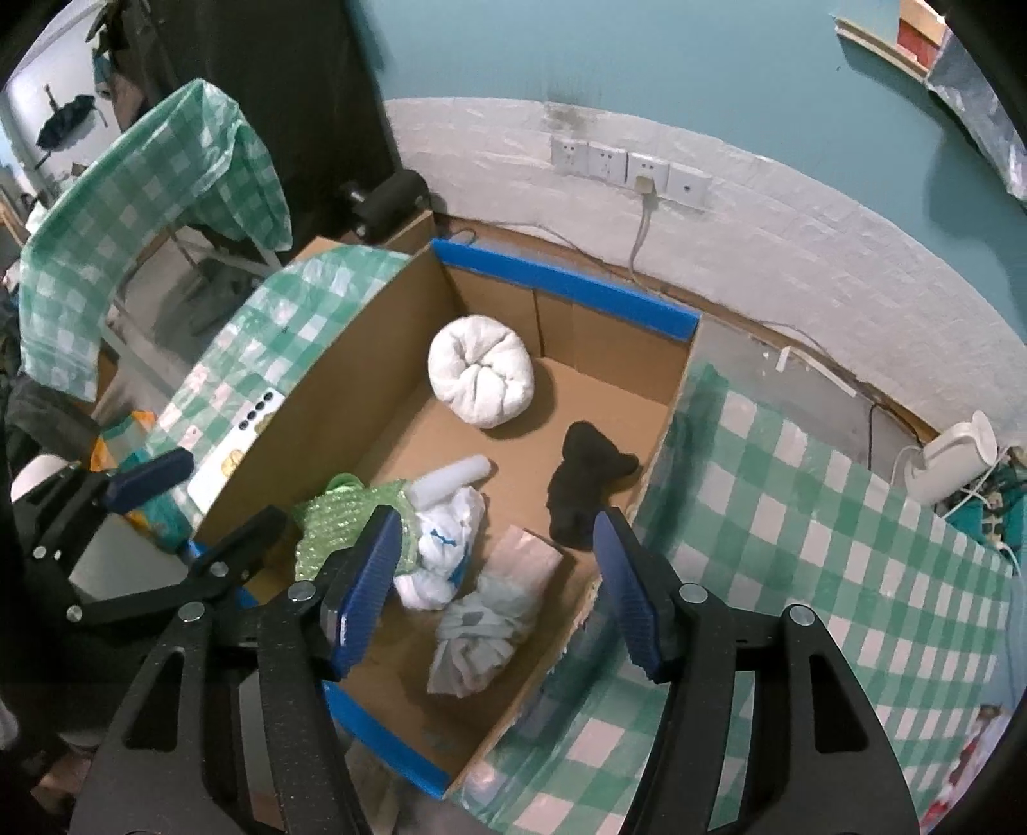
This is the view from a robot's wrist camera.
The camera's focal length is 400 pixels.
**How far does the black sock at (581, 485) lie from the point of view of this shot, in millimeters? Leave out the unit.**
257

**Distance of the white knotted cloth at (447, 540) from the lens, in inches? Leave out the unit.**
10.1

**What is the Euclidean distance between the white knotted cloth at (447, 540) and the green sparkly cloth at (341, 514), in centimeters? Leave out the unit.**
8.4

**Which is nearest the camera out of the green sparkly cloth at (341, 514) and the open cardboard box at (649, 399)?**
green sparkly cloth

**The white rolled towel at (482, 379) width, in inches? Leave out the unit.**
3.1

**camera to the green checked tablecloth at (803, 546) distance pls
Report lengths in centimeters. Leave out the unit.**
24.1

